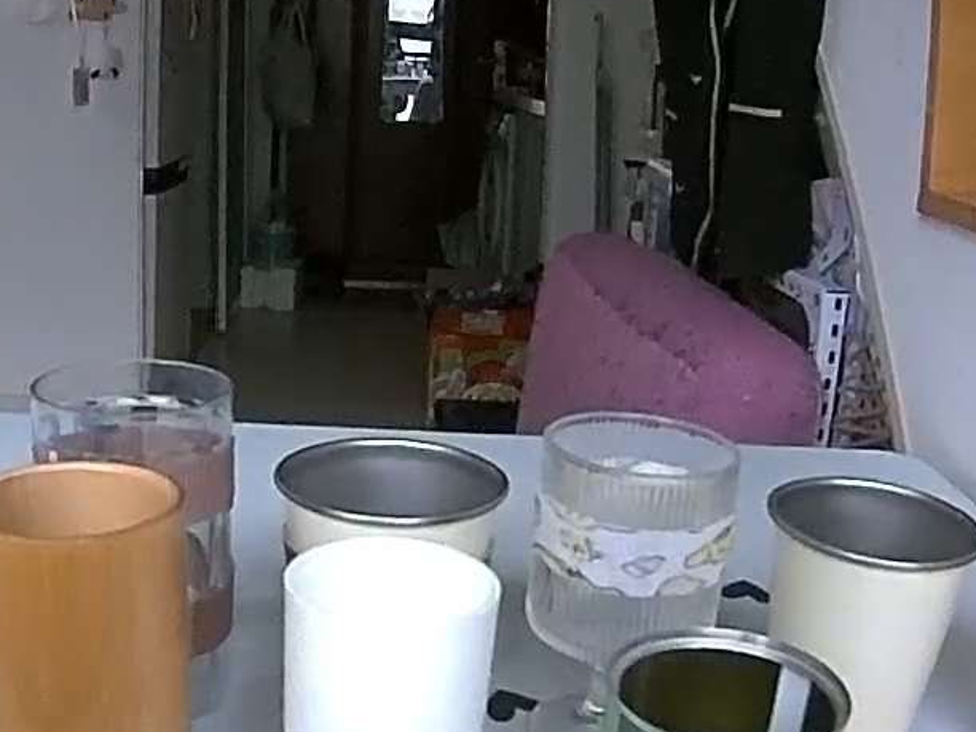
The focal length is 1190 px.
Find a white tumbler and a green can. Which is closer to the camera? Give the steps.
White tumbler: pixel (386, 619), depth: about 32.3 cm
Green can: pixel (696, 691), depth: about 36.0 cm
Comparison: 32.3 < 36.0
Answer: white tumbler
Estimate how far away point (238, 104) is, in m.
4.174
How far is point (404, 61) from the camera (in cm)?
450.2
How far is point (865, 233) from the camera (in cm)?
91.3
